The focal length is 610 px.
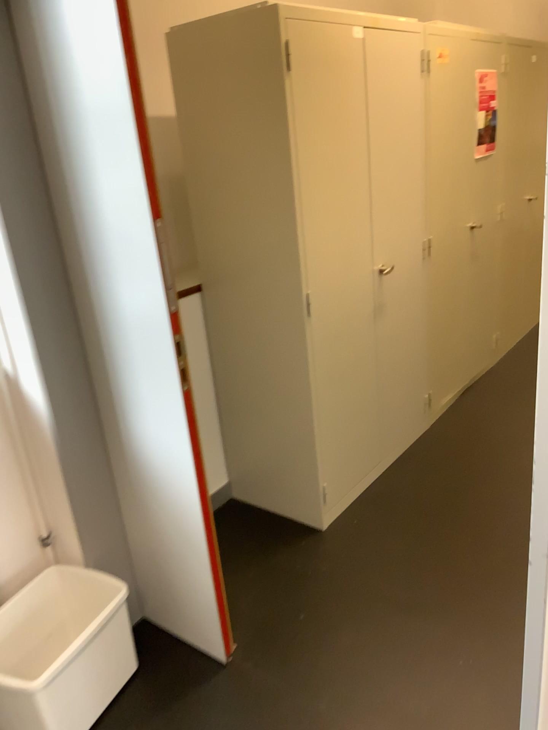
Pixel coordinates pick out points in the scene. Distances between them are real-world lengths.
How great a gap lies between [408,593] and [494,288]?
7.70 feet

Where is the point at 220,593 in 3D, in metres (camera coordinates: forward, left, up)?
(1.99, 0.17, -0.77)

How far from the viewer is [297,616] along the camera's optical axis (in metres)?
2.06

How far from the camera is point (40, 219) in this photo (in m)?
1.61

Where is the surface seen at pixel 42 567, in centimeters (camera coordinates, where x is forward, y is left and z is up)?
(202, 76, -69)

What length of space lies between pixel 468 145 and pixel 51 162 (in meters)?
2.33

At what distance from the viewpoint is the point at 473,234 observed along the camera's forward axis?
3.43 meters

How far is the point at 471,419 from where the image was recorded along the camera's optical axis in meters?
3.32

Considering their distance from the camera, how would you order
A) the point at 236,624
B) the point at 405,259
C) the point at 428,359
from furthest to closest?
the point at 428,359, the point at 405,259, the point at 236,624

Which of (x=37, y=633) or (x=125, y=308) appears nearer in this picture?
(x=125, y=308)

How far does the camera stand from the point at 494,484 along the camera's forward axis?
2.67 meters

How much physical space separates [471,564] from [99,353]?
4.95 ft

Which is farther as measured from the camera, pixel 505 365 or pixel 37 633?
pixel 505 365

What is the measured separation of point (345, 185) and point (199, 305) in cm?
73

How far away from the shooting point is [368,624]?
200 centimetres

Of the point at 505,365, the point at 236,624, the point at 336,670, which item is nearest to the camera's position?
the point at 336,670

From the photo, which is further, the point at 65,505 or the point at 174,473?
the point at 65,505

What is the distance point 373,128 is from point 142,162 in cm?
130

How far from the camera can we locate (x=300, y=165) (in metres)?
2.09

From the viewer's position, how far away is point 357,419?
259 centimetres

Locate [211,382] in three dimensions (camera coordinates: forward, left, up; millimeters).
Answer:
(2539, 255, -104)

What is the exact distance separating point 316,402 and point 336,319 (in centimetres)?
33

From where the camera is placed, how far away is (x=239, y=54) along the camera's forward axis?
193 centimetres
